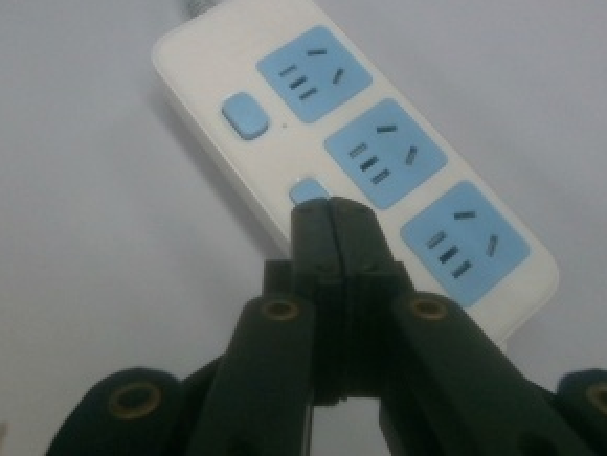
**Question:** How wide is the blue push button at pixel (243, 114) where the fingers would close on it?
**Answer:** 1.3 centimetres

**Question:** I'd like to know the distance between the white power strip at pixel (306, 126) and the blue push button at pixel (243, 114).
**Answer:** My estimate is 2.4 centimetres.

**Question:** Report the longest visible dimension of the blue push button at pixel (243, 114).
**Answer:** 1.9 centimetres.

